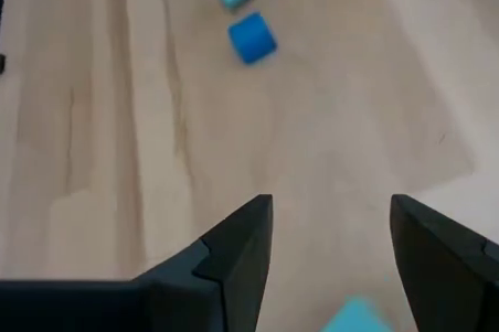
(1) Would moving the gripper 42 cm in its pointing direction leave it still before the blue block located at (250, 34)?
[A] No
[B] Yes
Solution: [A] No
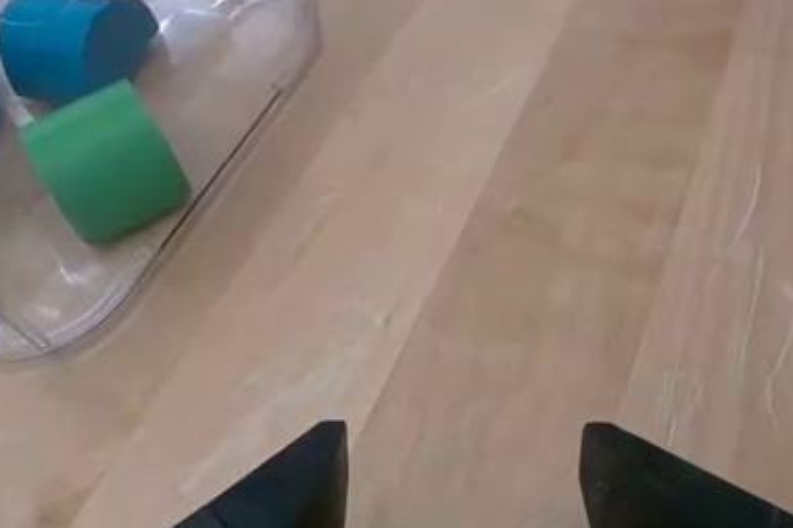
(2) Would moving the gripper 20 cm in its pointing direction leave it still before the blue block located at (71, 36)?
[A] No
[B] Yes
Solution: [A] No
